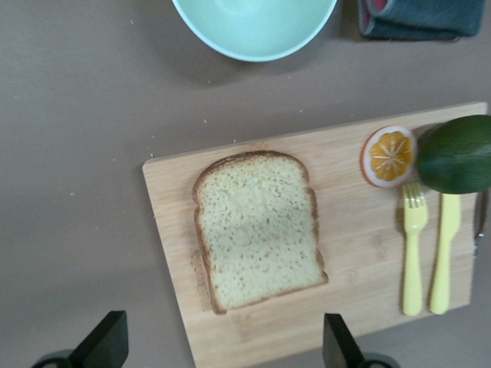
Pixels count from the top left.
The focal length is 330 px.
Query: Estimate how far from the lens the orange slice at 388,156 is. In m, please.
Result: ~0.309 m.
Query: Estimate how far from the lens the avocado at 468,154 is. In m, please.
Result: ~0.266 m.
Query: Relative to where the hand is now, is the avocado at 468,154 left or right?
Result: Right.
Query: From the wrist cam's point of view, where is the orange slice at 388,156 relative to the gripper's aim, horizontally and vertically? In m, please.
Result: 0.141 m to the right; 0.083 m up.
Query: What's the vertical misalignment between the gripper heading and the avocado at 468,154, seen in the wrist cam? In m, please.
Result: 0.084 m up.
